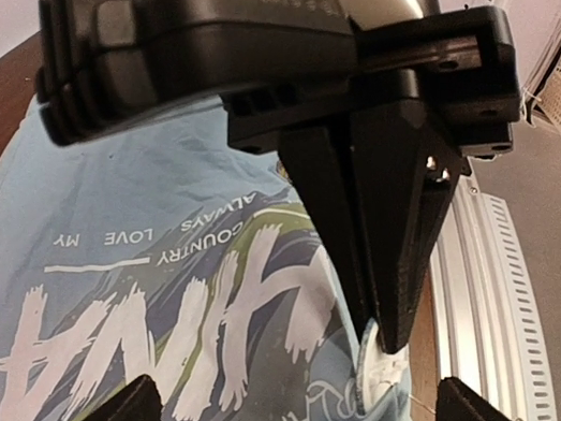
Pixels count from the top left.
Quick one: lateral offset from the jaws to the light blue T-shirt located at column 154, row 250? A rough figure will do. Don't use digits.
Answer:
Left: one hundred seventeen millimetres
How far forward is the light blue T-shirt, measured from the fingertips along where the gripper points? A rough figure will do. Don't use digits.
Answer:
One hundred seventy-eight millimetres
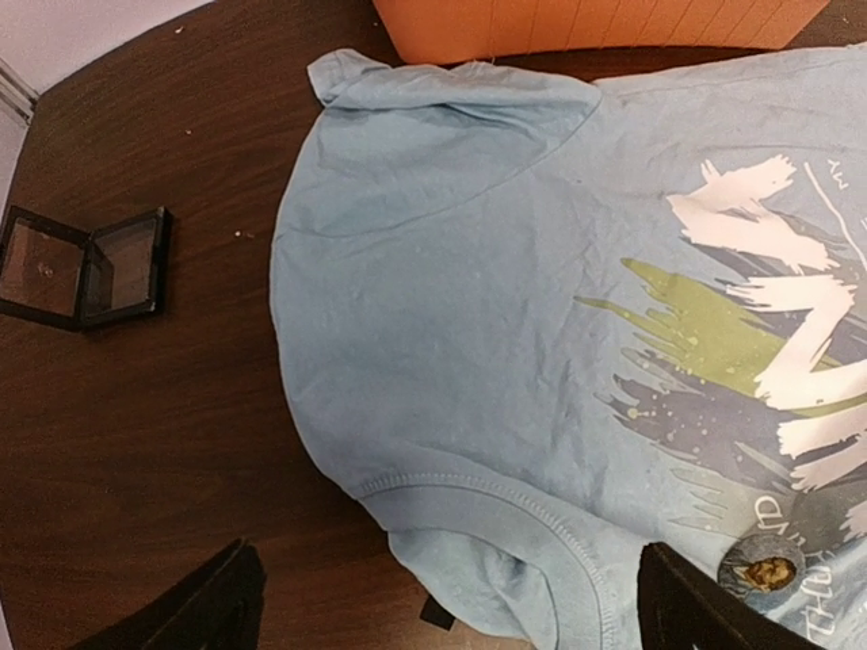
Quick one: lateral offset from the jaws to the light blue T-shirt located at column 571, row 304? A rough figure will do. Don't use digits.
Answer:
Right: fifty-seven millimetres
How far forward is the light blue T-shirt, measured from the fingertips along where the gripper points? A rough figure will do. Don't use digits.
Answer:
One hundred thirty-five millimetres
